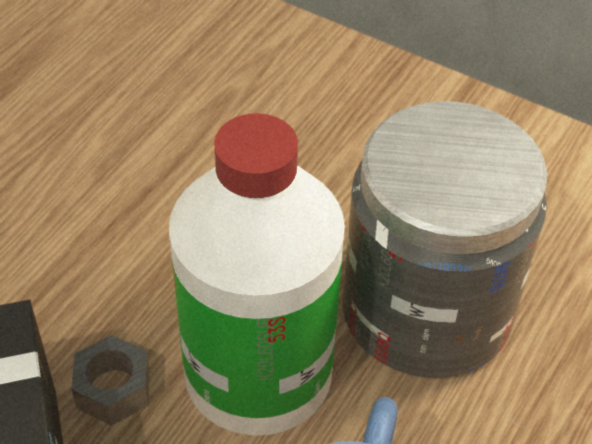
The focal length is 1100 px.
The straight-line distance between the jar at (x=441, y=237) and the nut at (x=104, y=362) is 170 millimetres.
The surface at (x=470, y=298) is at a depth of 455 millimetres.
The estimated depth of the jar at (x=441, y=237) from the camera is 430 millimetres.
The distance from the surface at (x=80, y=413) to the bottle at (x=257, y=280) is 135 millimetres.
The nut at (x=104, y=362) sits 500 millimetres from the camera.
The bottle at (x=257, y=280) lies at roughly 405 millimetres from the camera.
